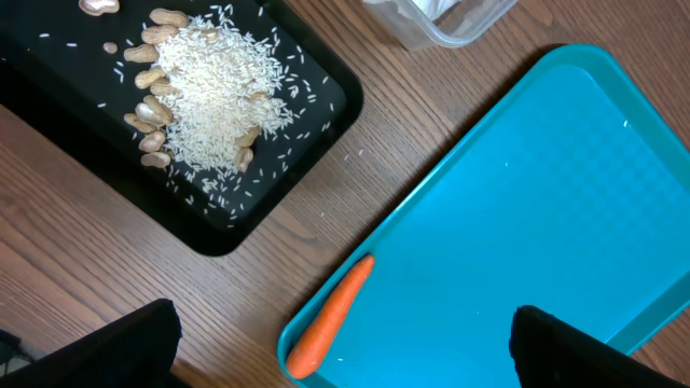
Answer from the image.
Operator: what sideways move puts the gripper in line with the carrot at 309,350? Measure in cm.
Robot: Left 3.3 centimetres
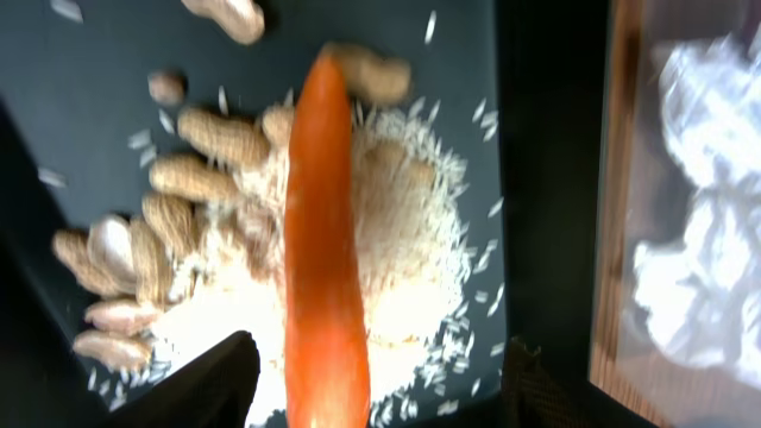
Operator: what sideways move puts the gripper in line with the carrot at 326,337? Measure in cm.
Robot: Left 1.5 centimetres
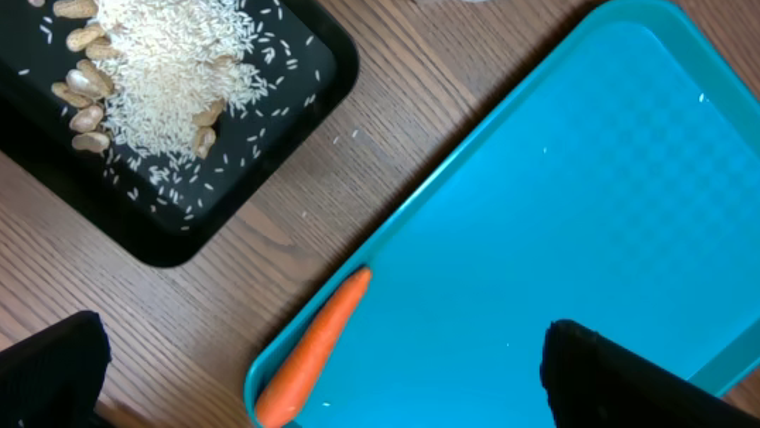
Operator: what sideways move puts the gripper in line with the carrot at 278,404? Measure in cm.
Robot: Left 3.3 centimetres
